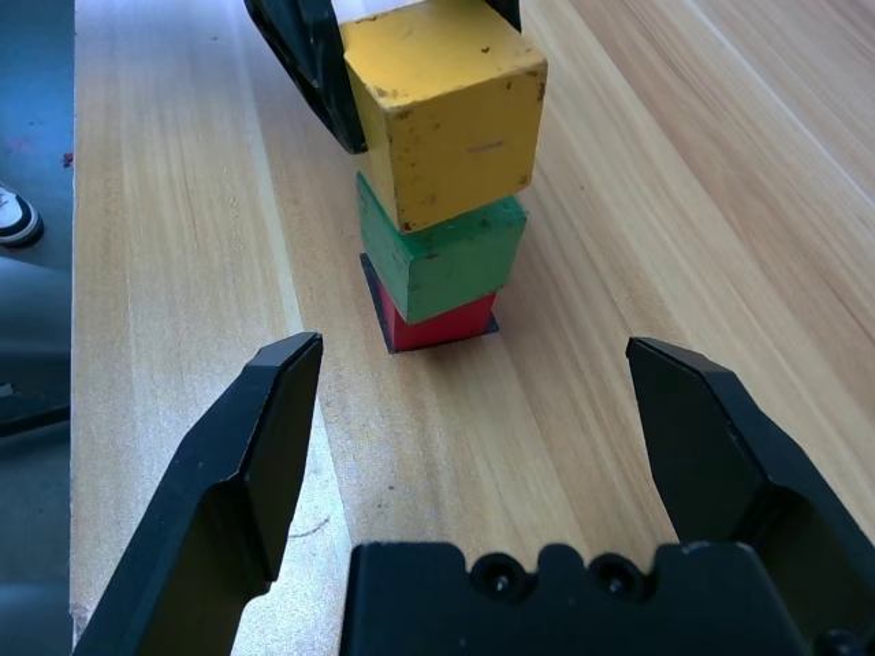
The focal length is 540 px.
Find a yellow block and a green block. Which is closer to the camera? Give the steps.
Yellow block: at (440, 103), depth: about 11.5 cm
Green block: at (446, 261), depth: about 16.2 cm
Depths: 11.5 < 16.2
Answer: yellow block
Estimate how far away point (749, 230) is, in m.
0.272
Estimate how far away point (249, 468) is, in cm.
7.8
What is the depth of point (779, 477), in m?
0.079
